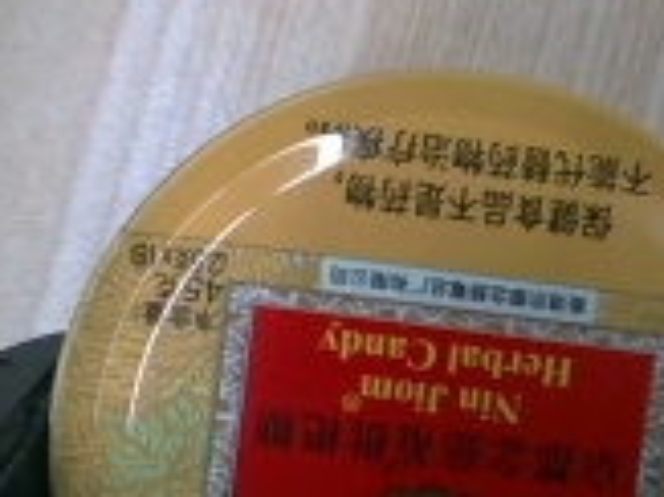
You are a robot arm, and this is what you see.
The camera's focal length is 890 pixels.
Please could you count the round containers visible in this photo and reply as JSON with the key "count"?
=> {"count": 1}
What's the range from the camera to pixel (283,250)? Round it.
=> 7 centimetres
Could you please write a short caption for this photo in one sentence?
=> A round gold tin of Nin Jiom Herbal Candy appears upside down on a pale surface.
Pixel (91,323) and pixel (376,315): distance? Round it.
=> 2 centimetres
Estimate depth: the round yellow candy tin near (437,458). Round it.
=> 7 centimetres
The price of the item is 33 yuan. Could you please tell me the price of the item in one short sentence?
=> The item costs 33 yuan.
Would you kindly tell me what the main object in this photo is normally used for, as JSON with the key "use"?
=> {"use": "holding and storing herbal candies"}
